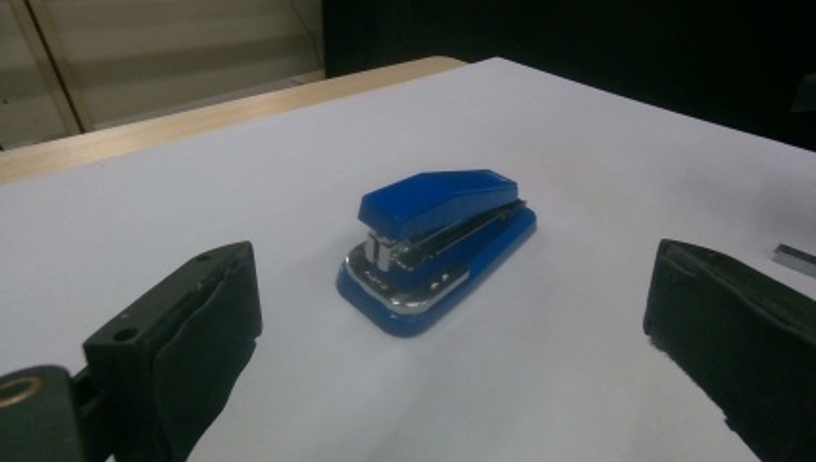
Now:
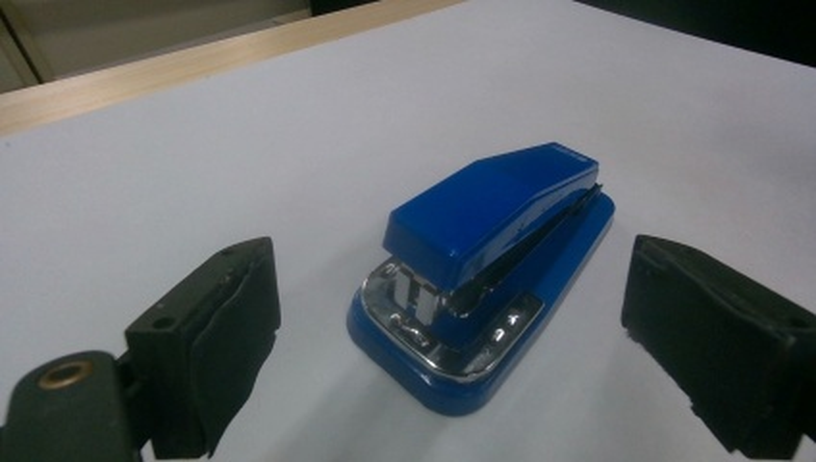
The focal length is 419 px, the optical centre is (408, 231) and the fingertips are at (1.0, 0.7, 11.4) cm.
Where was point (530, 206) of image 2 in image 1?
[452, 199]
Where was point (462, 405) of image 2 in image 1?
[407, 329]
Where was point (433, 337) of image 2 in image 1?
[389, 283]
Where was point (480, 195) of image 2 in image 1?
[419, 190]
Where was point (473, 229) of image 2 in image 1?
[410, 207]
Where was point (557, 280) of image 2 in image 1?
[482, 259]
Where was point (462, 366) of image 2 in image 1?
[407, 301]
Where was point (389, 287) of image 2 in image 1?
[363, 255]
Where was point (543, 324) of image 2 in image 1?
[471, 287]
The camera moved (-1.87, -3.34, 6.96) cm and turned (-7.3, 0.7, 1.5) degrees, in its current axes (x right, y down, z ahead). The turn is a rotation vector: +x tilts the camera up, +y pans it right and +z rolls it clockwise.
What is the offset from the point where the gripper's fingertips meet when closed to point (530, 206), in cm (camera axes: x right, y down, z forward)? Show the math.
Same point in image 1: (452, 199)
Lens distortion: small
Without the rotation = (452, 199) rotated by (7.3, -0.7, -1.5) degrees = (446, 143)
Parallax in x = 446 - 530 = -84 px
Pixels from centre = 446 - 408 = 38 px
Depth = (focal length * move right - pixels from centre * move ahead) / parallax = (419 * (-1.87) - 38 * 6.96) / (-84) = (-783.53 - 264.48) / (-84) = -1048.01 / (-84) = 12.5 cm
Right of the camera = (x - centre x) * depth / focal length = (530 - 408) * 12.5 / 419 = 3.6 cm
Down from the camera = (y - centre y) * depth / focal length = (206 - 231) * 12.5 / 419 = -0.7 cm
From the fingertips = (right, down, depth) - fingertips = (3.6, -0.7, 12.5) - (1.0, 0.7, 11.4) = (2.6, -1.4, 1.1) cm
Would the fingertips close on that exact spot? no
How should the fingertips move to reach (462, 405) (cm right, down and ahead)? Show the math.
Same point in image 1: (407, 329)
Lens distortion: small
Without the rotation = (407, 329) rotated by (7.3, -0.7, -1.5) degrees = (404, 274)
Parallax in y = 274 - 405 = -131 px
Pixels from centre = 274 - 231 = 43 px
Depth = (focal length * move down - pixels from centre * move ahead) / parallax = (419 * (-3.34) - 43 * 6.96) / (-131) = (-1399.46 - 299.28) / (-131) = -1698.74 / (-131) = 13.0 cm
Right of the camera = (x - centre x) * depth / focal length = (462 - 408) * 13.0 / 419 = 1.7 cm
Down from the camera = (y - centre y) * depth / focal length = (405 - 231) * 13.0 / 419 = 5.4 cm
From the fingertips = (right, down, depth) - fingertips = (1.7, 5.4, 13.0) - (1.0, 0.7, 11.4) = (0.7, 4.7, 1.6) cm
Would the fingertips close on that exact spot? no
